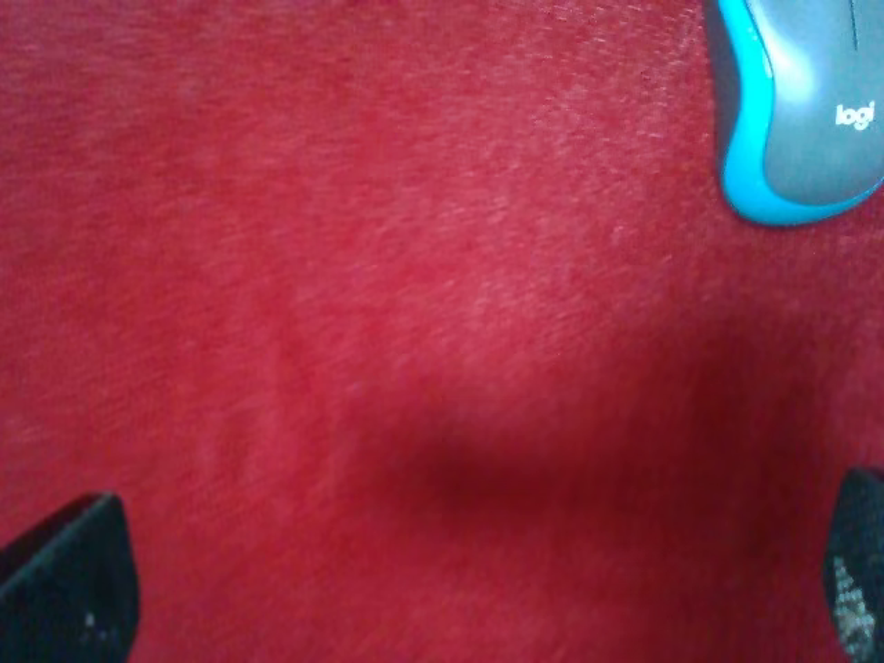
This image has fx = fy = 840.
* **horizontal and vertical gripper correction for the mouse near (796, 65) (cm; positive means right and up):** (+8.7, +5.5)
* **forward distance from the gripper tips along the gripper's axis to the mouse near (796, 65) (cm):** 12.7
